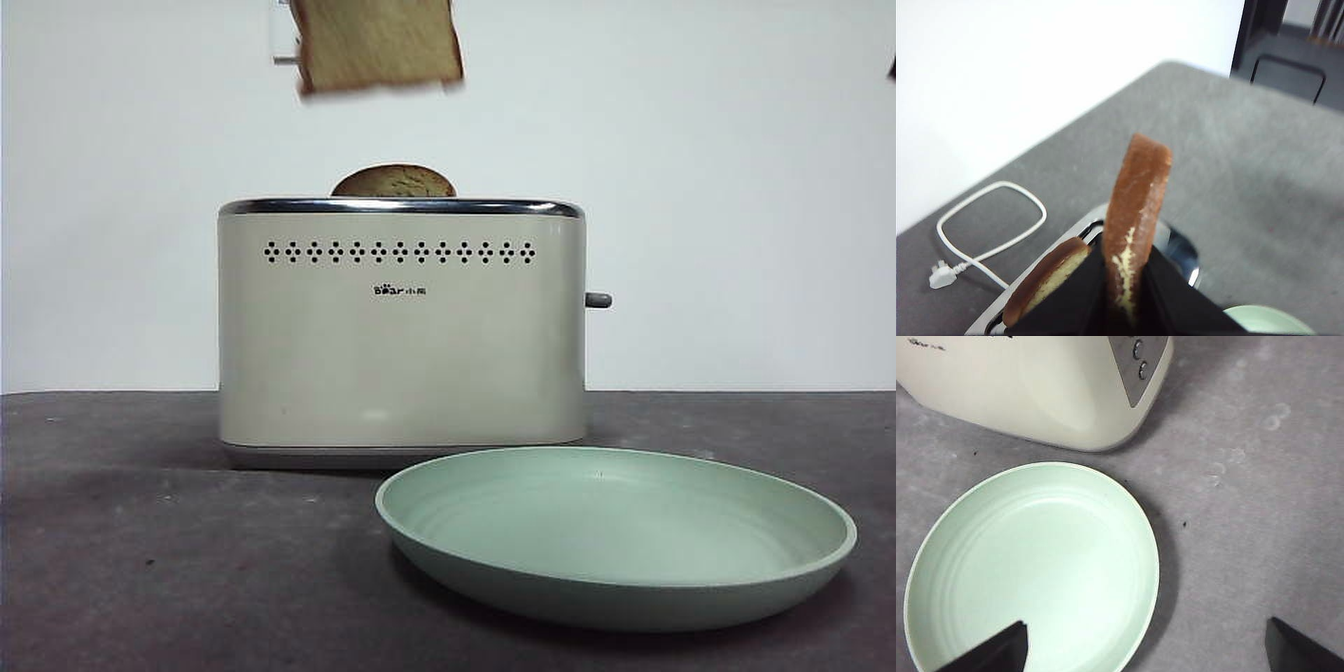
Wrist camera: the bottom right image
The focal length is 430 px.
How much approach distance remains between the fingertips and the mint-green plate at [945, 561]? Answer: 22 centimeters.
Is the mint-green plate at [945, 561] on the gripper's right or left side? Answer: Left.
